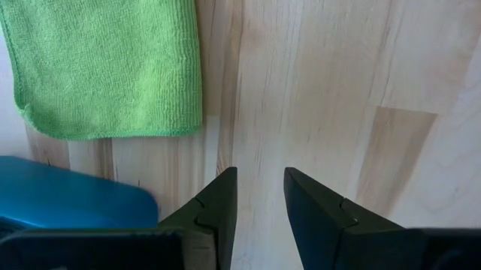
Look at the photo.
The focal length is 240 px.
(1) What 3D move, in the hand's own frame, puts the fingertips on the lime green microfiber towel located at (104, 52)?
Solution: 109 mm to the left, 53 mm up, 86 mm forward
